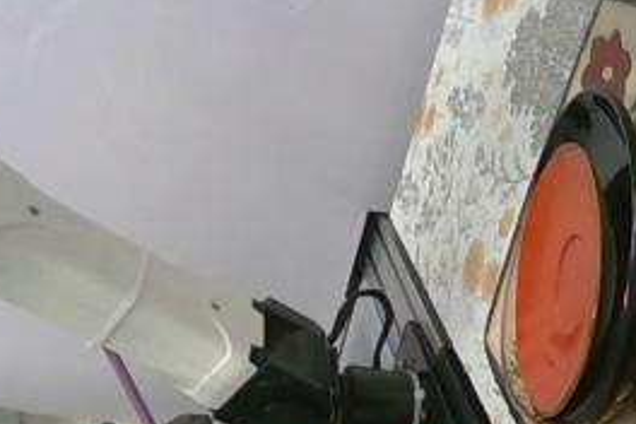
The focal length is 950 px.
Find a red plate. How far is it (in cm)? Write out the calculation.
Location: (555, 273)
Opposite edges: (552, 415), (566, 144)
Size in the image = √((566 − 552)² + (415 − 144)²) = 271 px
Actual size ≈ 12.1 cm
Distance = focal length × actual size / size in the image = 950 × 12.1 / 271 = 42.4 cm
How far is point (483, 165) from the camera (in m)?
0.665
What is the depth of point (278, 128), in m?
0.883
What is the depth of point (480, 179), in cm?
66.6
